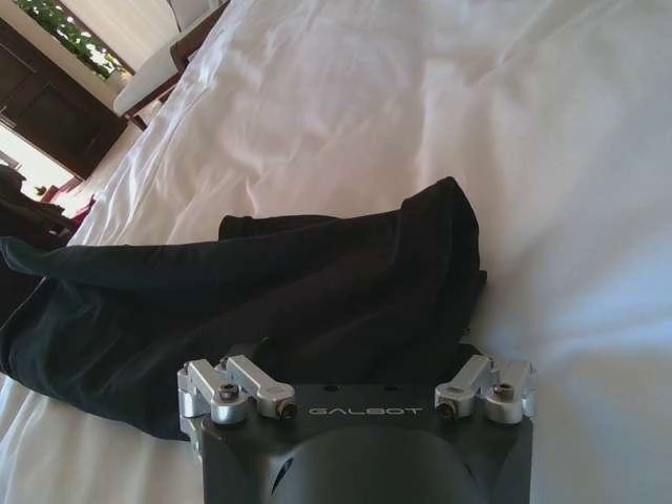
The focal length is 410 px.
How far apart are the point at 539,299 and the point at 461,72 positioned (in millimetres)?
208

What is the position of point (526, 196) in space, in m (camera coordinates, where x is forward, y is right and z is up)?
(0.198, 0.095, 0.028)

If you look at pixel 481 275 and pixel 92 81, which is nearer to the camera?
pixel 481 275

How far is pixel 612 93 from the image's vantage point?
193 millimetres

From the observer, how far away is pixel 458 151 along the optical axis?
9.94 inches

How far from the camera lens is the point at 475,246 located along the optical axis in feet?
0.629

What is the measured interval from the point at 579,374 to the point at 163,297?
0.879 ft

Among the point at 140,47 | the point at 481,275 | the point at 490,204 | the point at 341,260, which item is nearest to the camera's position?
the point at 481,275

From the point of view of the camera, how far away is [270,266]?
261 millimetres

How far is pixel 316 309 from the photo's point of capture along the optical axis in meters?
0.223

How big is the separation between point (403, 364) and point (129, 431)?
217 mm

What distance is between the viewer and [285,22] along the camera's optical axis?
25.72 inches

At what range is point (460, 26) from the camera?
1.134 feet

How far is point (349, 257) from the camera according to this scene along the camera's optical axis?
0.775 ft

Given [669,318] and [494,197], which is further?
[494,197]

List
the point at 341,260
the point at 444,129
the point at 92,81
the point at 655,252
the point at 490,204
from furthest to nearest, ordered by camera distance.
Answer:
1. the point at 92,81
2. the point at 444,129
3. the point at 341,260
4. the point at 490,204
5. the point at 655,252

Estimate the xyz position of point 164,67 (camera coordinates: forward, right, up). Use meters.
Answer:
(3.312, -1.351, 1.526)

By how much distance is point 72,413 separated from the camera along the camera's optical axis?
1.123 feet

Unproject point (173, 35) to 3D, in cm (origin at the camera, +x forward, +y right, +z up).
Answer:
(376.0, -144.8, 203.5)

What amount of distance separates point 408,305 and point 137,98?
400.1 cm

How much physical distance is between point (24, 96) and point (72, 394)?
5.056m

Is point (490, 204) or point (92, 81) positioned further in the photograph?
point (92, 81)

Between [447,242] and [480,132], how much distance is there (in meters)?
0.095
